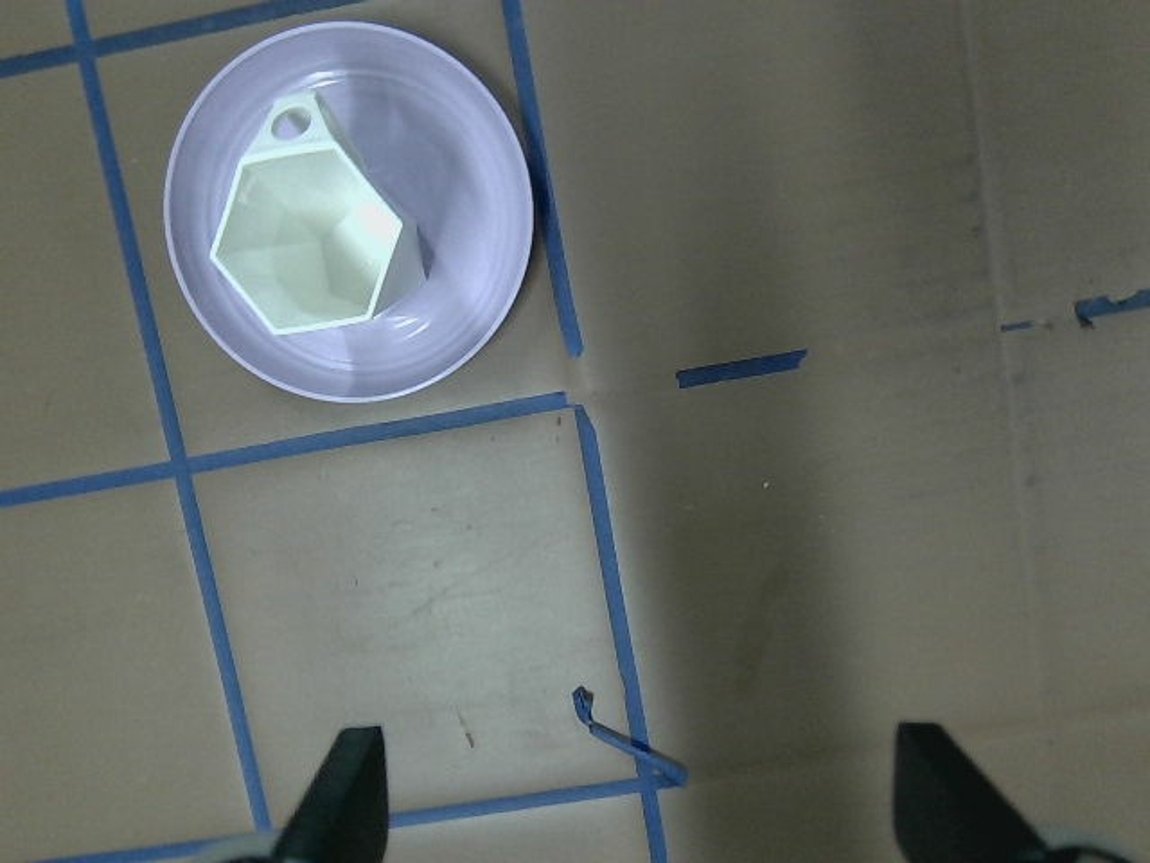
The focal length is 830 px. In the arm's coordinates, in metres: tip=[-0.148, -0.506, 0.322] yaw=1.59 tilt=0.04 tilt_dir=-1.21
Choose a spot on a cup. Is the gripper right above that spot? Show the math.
Cup: at (304, 240)
Spot straight below the gripper: (624, 466)
Offset right in the picture ≈ -0.171 m
Offset up in the picture ≈ 0.128 m
Picture right, in the arm's axes = (cos(yaw), sin(yaw)) = (cos(1.59), sin(1.59)) = (-0.019, 1.000)
Picture up, in the arm's axes = (-sin(yaw), cos(yaw)) = (-1.000, -0.019)
Move = offset right · picture right + offset up · picture up = -0.171 · (-0.019, 1.000) + 0.128 · (-1.000, -0.019) = (-0.125, -0.173) m
Target = tip + move = (-0.148, -0.506) + (-0.125, -0.173) = (-0.273, -0.679) m
Distance to move = √((-0.125)² + (-0.173)²) = 0.213 m
Lined up (within 0.02 m)? 0.213 ≥ 0.02, so no
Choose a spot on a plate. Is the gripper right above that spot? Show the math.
Plate: at (457, 297)
Spot straight below the gripper: (624, 466)
Offset right in the picture ≈ -0.093 m
Offset up in the picture ≈ 0.098 m
Picture right, in the arm's axes = (cos(yaw), sin(yaw)) = (cos(1.59), sin(1.59)) = (-0.019, 1.000)
Picture up, in the arm's axes = (-sin(yaw), cos(yaw)) = (-1.000, -0.019)
Move = offset right · picture right + offset up · picture up = -0.093 · (-0.019, 1.000) + 0.098 · (-1.000, -0.019) = (-0.096, -0.095) m
Target = tip + move = (-0.148, -0.506) + (-0.096, -0.095) = (-0.244, -0.601) m
Distance to move = √((-0.096)² + (-0.095)²) = 0.135 m
Lined up (within 0.02 m)? 0.135 ≥ 0.02, so no
